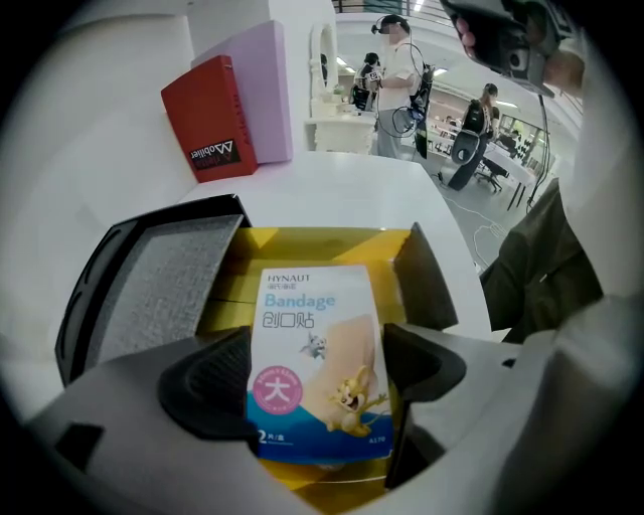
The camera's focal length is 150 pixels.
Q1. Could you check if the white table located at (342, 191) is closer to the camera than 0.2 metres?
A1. no

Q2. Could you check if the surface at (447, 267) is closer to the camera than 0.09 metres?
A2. no

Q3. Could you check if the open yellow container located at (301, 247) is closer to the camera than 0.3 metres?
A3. yes

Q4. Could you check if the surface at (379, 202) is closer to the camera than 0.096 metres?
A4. no

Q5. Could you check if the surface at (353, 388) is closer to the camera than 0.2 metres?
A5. yes

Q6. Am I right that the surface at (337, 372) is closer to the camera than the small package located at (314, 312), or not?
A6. yes

